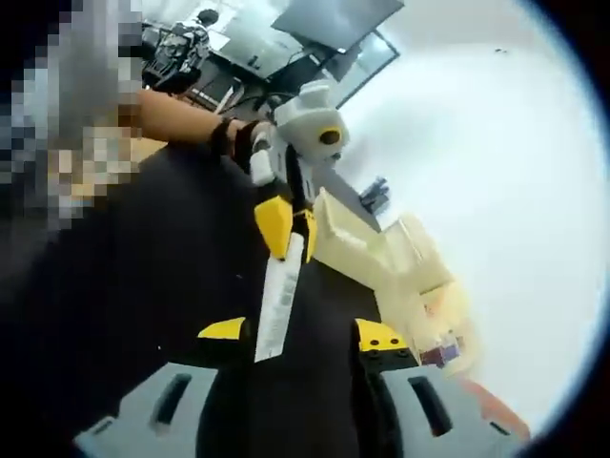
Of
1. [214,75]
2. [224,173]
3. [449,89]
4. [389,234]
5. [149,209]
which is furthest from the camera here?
[214,75]

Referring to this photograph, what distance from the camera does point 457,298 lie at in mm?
327

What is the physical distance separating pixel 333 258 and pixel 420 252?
18.0 cm

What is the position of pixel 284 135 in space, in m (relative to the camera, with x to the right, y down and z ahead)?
(-0.019, -0.096, 0.194)

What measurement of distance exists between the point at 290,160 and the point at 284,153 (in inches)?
0.91

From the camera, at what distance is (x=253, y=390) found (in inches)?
4.72

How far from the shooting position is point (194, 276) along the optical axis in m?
0.16

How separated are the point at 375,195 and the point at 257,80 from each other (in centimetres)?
64.3

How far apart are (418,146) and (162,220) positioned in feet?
3.41

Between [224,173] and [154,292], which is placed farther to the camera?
[224,173]

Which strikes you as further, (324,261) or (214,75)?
(214,75)

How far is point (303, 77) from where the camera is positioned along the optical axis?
924 millimetres

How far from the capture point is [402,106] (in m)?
1.10

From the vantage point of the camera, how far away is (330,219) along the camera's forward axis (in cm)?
29.9

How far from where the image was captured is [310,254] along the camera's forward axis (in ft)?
0.65

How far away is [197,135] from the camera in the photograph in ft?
0.82

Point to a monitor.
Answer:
(334,21)

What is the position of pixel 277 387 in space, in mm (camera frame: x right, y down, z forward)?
(-21, 138, 135)
